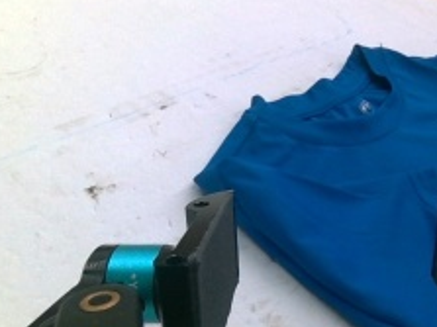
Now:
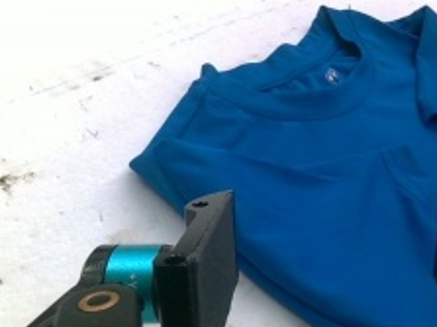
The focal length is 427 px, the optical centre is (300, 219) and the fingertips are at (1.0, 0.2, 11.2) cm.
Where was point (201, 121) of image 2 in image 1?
[252, 144]
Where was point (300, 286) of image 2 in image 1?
[340, 284]
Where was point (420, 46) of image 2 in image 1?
out of view
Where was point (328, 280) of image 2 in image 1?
[363, 281]
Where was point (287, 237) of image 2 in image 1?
[327, 244]
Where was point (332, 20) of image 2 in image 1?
[365, 57]
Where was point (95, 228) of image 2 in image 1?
[165, 231]
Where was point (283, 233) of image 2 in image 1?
[324, 240]
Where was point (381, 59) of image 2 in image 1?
[409, 92]
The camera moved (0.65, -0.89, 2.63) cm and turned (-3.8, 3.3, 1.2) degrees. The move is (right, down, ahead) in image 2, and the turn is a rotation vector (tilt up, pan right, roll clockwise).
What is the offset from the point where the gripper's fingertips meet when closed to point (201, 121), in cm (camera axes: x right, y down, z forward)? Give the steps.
In image 1: (252, 144)
Lens distortion: small
Corrected for the turn = (252, 144) rotated by (3.8, -3.3, -1.2) degrees = (224, 115)
Disparity in x = 224 − 201 = 23 px
Pixels from centre = 224 − 300 = -76 px
Depth = (focal length × move right − pixels from centre × move ahead) / disparity = (427 × 0.65 − (-76) × 2.63) / 23 = (277.55 − (-199.88)) / 23 = 477.43 / 23 = 20.8 cm
Right of the camera = (x − centre x) × depth / focal length = (201 − 300) × 20.8 / 427 = -4.8 cm
Down from the camera = (y − centre y) × depth / focal length = (121 − 219) × 20.8 / 427 = -4.8 cm
From the fingertips = (right, down, depth) − fingertips = (-4.8, -4.8, 20.8) − (1.0, 0.2, 11.2) = (-5.8, -5.0, 9.6) cm
Between the fingers? no
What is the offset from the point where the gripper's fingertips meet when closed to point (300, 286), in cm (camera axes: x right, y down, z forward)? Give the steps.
In image 1: (340, 284)
Lens distortion: small
Corrected for the turn = (340, 284) rotated by (3.8, -3.3, -1.2) degrees = (316, 254)
Disparity in y = 254 − 286 = -32 px
Pixels from centre = 254 − 219 = 35 px
Depth = (focal length × move down − pixels from centre × move ahead) / disparity = (427 × (-0.89) − 35 × 2.63) / (-32) = (-380.03 − 92.05) / (-32) = -472.08 / (-32) = 14.8 cm
Right of the camera = (x − centre x) × depth / focal length = (300 − 300) × 14.8 / 427 = 0.0 cm
Down from the camera = (y − centre y) × depth / focal length = (286 − 219) × 14.8 / 427 = 2.3 cm
From the fingertips = (right, down, depth) − fingertips = (0.0, 2.3, 14.8) − (1.0, 0.2, 11.2) = (-1.0, 2.1, 3.6) cm
Between the fingers? no
